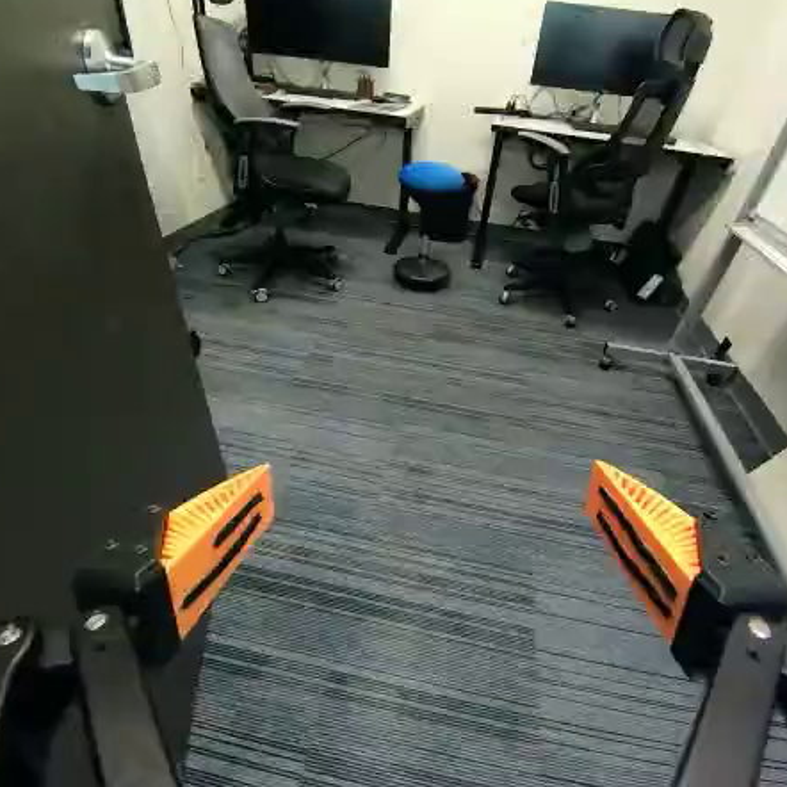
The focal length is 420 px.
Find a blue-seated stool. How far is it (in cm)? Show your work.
Location: (437, 186)
Opposite edges: (432, 291), (439, 163)
Size in pixels = sqrt((439 - 432)^2 + (291 - 163)^2) = 128 px
Real size: about 62.0 cm
Distance from the camera = focal length * real size / size in pixels = 420 * 62.0 / 128 = 203.4 cm
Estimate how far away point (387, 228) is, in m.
3.00
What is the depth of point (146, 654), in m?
0.11
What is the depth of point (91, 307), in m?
0.52
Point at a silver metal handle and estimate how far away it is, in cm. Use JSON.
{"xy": [109, 73], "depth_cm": 48.8}
